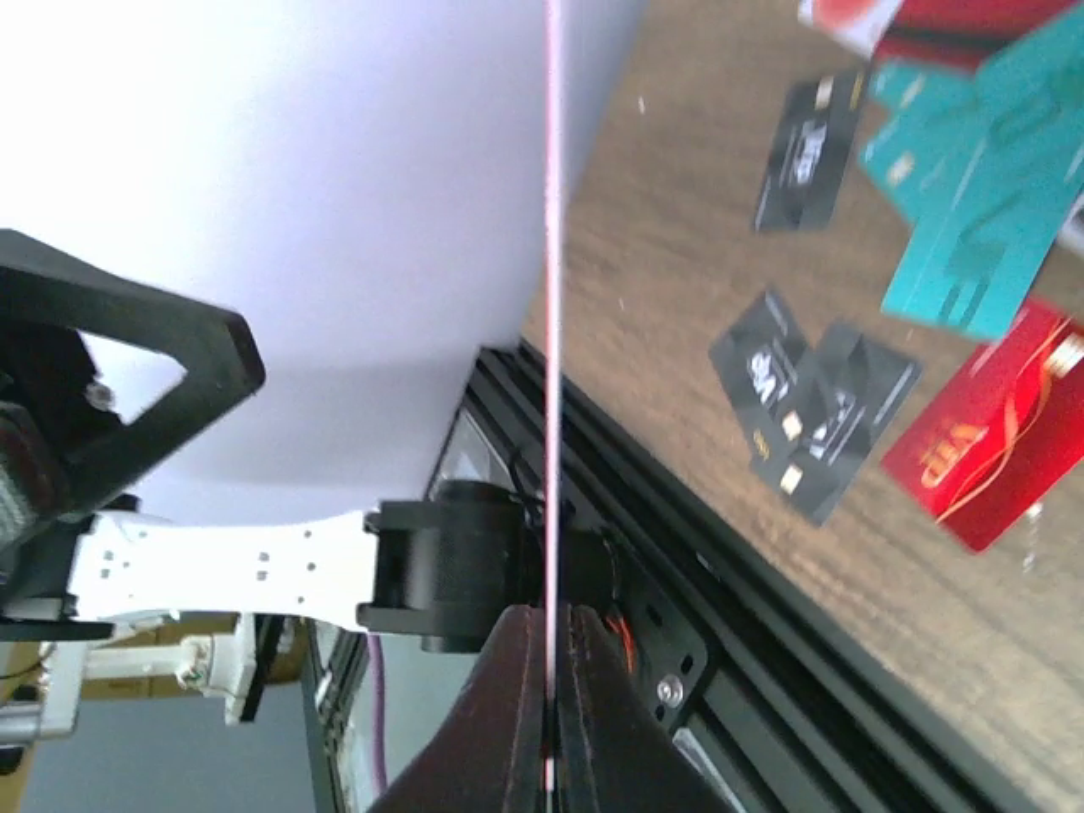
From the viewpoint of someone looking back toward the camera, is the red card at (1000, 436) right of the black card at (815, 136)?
No.
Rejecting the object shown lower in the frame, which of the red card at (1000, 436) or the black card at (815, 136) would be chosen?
The black card.
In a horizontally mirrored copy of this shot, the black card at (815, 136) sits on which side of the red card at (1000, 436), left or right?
Right.
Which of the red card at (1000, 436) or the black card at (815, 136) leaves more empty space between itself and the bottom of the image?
The black card.
